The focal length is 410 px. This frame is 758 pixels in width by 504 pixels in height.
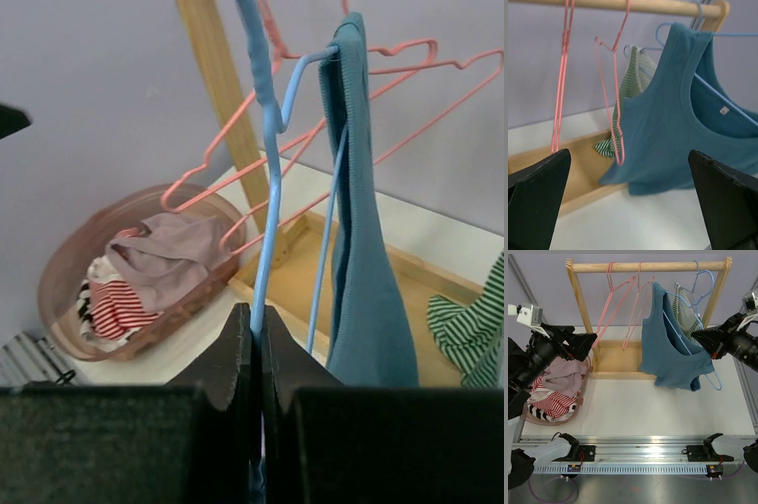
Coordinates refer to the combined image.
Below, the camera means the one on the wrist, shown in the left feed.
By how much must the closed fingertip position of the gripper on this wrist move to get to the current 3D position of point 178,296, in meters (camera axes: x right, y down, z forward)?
(-0.140, 0.064, 0.636)

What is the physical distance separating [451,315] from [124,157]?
0.738 meters

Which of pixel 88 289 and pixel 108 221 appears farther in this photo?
pixel 108 221

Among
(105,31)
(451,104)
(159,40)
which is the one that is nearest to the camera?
(451,104)

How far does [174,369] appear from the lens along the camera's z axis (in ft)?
2.512

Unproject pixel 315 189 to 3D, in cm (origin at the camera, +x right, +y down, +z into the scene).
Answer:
(15.4, -15.1, 99.4)

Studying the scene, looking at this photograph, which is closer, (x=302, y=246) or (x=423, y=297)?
(x=423, y=297)

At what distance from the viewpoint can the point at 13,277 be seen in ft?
2.790

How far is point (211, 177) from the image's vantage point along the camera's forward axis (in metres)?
1.142

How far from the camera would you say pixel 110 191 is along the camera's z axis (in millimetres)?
936

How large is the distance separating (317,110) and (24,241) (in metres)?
0.670

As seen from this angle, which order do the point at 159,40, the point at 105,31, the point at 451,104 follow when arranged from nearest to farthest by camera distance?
the point at 451,104 → the point at 105,31 → the point at 159,40

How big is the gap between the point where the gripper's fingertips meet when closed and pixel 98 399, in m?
0.117

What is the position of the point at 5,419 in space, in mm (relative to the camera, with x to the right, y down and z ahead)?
(-19, 13, 32)

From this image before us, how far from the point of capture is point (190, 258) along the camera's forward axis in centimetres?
80.2

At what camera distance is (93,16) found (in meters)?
0.760

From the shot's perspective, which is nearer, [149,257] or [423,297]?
[423,297]

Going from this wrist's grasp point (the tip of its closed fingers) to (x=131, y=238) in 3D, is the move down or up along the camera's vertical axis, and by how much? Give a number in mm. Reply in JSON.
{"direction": "up", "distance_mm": 46}

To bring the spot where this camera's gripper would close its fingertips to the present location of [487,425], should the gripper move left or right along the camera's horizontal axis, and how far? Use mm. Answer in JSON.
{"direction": "right", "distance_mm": 17}

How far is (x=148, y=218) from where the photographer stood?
38.19 inches

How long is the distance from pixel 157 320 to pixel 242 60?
0.617 metres

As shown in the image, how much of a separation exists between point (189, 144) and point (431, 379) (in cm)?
76.4

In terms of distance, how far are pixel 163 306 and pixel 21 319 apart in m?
0.365

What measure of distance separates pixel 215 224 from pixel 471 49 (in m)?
0.526

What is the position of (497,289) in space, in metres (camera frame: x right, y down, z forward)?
(0.359, 0.054, 0.588)

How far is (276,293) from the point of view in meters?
0.815

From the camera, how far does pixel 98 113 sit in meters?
0.842
